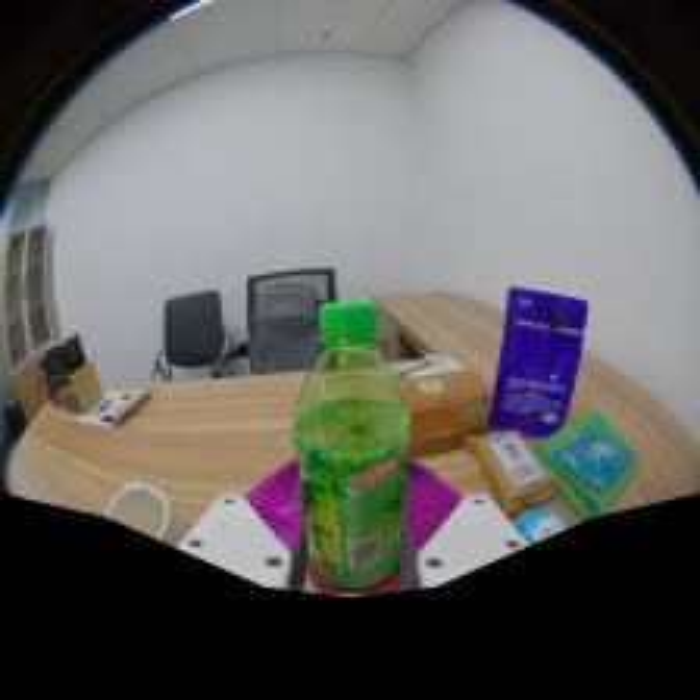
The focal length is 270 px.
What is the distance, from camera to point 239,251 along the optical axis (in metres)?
1.365

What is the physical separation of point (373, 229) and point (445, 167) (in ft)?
1.847

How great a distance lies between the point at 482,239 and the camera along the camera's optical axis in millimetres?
1029

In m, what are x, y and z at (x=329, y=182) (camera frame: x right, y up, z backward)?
(-0.123, 0.924, -1.320)

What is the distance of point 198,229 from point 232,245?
0.813 ft

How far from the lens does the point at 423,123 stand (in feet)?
3.976

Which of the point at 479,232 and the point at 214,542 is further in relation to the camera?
the point at 479,232

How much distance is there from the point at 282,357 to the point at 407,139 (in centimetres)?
148.4

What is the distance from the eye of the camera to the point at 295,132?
116.9 centimetres

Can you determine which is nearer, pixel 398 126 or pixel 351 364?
pixel 351 364

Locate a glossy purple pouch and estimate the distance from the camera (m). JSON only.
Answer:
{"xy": [539, 357], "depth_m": 0.291}

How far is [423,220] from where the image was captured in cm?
147.4

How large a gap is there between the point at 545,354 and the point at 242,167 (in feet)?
5.339

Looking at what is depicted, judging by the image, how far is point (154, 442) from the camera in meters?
0.322

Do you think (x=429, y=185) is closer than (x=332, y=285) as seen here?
No

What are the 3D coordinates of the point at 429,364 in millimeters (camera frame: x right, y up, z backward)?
(161, -32, -548)

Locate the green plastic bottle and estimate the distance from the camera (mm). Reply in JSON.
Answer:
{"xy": [351, 439], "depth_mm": 93}

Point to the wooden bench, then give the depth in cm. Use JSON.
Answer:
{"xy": [189, 423], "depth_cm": 37.7}

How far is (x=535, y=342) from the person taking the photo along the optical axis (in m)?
0.291

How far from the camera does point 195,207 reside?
122.2 cm
